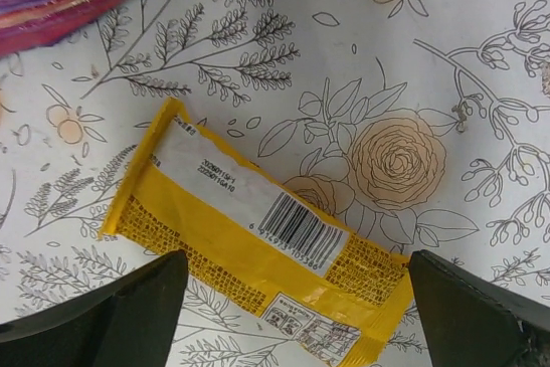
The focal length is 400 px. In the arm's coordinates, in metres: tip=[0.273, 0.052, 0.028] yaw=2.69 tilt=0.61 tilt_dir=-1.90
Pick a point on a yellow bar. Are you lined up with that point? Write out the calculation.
Yellow bar: at (246, 228)
Where the gripper would land if it went straight down: (298, 260)
Gap right in the image: about -0.020 m
Gap up in the image: about 0.013 m
Image right, in the arm's axes = (cos(yaw), sin(yaw)) = (cos(2.69), sin(2.69)) = (-0.900, 0.436)
Image up, in the arm's axes = (-sin(yaw), cos(yaw)) = (-0.436, -0.900)
Move = gap right * image right + gap up * image up = -0.020 * (-0.900, 0.436) + 0.013 * (-0.436, -0.900) = (0.012, -0.020) m
New position = tip + move = (0.273, 0.052) + (0.012, -0.020) = (0.285, 0.032) m
Length of the move = sqrt(0.012^2 + (-0.020)^2) = 0.023 m
Lined up (within 0.02 m)? 0.023 >= 0.02, so no
